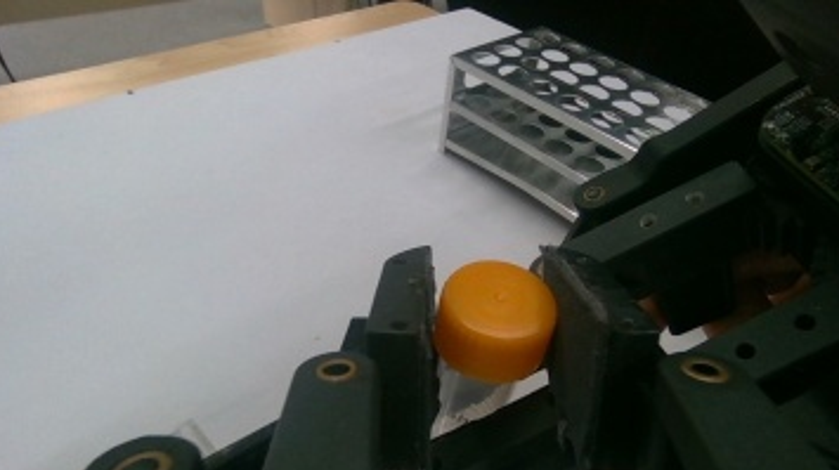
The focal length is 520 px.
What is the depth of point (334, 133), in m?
0.385
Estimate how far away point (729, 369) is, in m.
0.069
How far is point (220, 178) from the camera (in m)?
0.332
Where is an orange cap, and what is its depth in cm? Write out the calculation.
Location: (495, 322)
Edges: (440, 308), (548, 335)
Size in the image = sqrt((548 - 440)^2 + (335 - 308)^2) = 111 px
Actual size ≈ 2.0 cm
Distance = focal length * actual size / size in the image = 520 * 2.0 / 111 = 9.4 cm
